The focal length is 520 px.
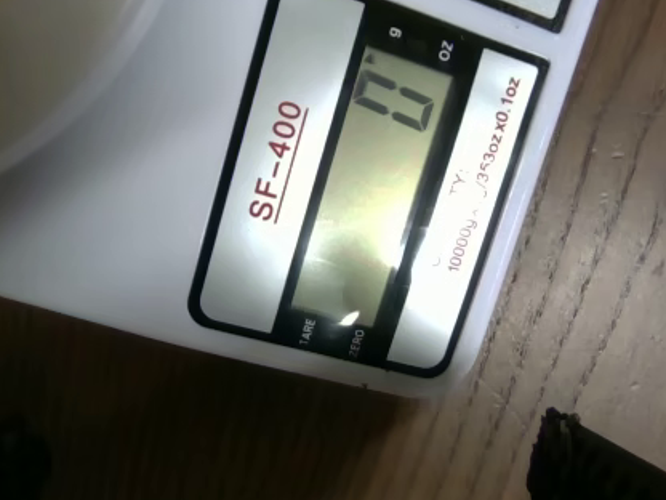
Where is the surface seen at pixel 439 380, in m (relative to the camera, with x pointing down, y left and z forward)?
(0.028, -0.022, 0.111)

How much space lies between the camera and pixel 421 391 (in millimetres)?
111

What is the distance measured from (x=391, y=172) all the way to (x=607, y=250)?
6.2 centimetres

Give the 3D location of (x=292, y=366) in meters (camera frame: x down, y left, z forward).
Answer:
(0.023, 0.008, 0.104)

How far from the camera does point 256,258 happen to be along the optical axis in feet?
0.33

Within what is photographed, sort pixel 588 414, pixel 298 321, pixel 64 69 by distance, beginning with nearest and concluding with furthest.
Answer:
1. pixel 64 69
2. pixel 298 321
3. pixel 588 414

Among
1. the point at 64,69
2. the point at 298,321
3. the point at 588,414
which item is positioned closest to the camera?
the point at 64,69

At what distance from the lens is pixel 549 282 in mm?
129

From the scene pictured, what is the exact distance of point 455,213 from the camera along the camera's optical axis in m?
0.11

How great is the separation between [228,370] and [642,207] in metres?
0.11

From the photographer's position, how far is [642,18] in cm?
12.4

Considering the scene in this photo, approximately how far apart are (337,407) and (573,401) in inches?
2.33

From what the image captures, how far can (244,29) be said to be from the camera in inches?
3.70

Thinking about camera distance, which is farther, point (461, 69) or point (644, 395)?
point (644, 395)

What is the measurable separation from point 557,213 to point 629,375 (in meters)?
0.04

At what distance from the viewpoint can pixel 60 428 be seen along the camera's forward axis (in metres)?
0.12

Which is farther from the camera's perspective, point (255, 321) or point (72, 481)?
point (72, 481)

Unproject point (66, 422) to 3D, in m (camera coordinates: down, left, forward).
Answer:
(0.042, 0.065, 0.120)

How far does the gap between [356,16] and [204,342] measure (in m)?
0.07

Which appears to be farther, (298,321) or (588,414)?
(588,414)

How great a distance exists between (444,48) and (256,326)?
0.212 ft

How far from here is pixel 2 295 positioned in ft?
0.31

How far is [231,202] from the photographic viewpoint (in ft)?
0.32
